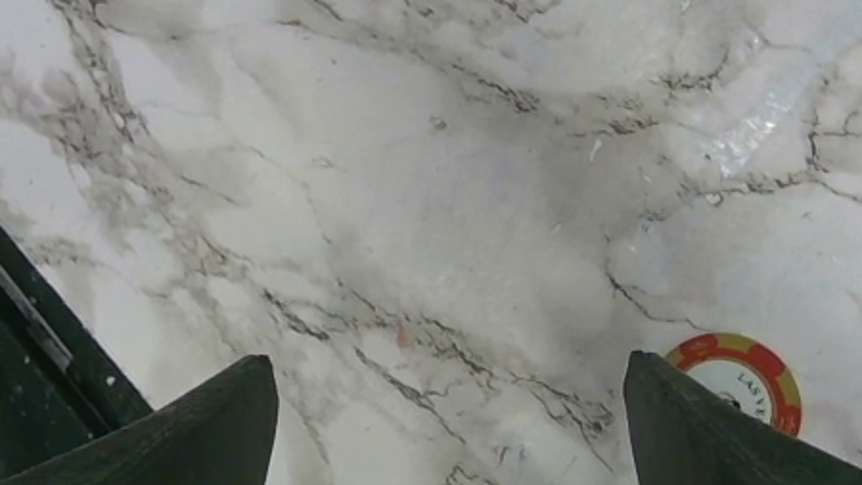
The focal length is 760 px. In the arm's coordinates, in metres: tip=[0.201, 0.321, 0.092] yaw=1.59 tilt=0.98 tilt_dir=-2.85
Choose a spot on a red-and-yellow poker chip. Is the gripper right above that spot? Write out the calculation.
Red-and-yellow poker chip: at (736, 367)
Spot straight below the gripper: (558, 355)
Gap right in the image ≈ 0.050 m
Gap up in the image ≈ -0.003 m
Image right, in the arm's axes = (cos(yaw), sin(yaw)) = (cos(1.59), sin(1.59)) = (-0.019, 1.000)
Image up, in the arm's axes = (-sin(yaw), cos(yaw)) = (-1.000, -0.019)
Move = gap right · image right + gap up · image up = 0.050 · (-0.019, 1.000) + (-0.003) · (-1.000, -0.019) = (0.002, 0.050) m
New position = tip + move = (0.201, 0.321) + (0.002, 0.050) = (0.203, 0.371) m
Length of the move = √(0.002² + 0.050²) = 0.050 m
Lined up (within 0.02 m)? 0.050 ≥ 0.02, so no
